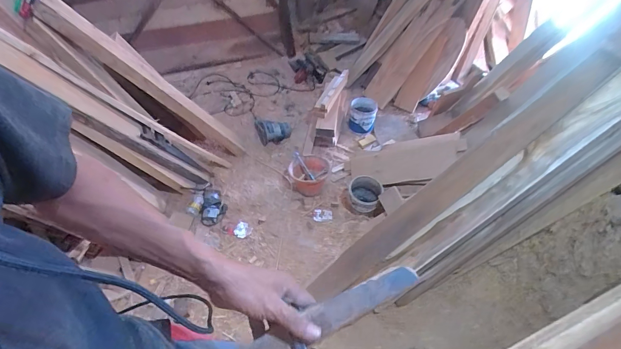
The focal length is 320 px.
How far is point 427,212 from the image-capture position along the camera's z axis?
4.044 ft

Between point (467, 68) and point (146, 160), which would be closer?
point (146, 160)

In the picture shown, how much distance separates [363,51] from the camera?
2.35m

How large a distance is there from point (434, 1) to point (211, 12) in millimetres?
1659

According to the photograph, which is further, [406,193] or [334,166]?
[334,166]

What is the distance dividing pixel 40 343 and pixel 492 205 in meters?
1.22

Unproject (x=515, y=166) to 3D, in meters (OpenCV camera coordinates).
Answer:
(0.698, -0.027, 1.088)

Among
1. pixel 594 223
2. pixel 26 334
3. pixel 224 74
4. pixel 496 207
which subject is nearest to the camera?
pixel 26 334

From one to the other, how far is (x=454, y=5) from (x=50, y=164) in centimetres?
213.1

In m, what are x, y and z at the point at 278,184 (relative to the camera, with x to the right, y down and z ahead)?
(-0.196, 0.058, 1.954)

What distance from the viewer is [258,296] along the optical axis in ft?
1.22

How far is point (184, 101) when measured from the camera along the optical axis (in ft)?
5.56

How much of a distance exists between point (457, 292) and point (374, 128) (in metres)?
1.14

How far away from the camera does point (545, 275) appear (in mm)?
1316

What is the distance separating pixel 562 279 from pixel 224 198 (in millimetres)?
1635

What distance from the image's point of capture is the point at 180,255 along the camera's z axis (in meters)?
0.38

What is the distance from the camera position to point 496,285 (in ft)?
4.64

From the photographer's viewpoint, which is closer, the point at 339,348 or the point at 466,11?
the point at 339,348

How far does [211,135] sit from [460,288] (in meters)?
1.59

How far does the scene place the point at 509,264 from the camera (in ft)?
4.58

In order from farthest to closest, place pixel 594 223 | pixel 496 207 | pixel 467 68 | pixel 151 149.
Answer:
pixel 467 68 > pixel 151 149 > pixel 594 223 > pixel 496 207

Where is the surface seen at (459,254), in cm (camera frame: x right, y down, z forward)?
(58.4, 31.4, 125.2)

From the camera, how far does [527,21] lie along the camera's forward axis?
213.8cm
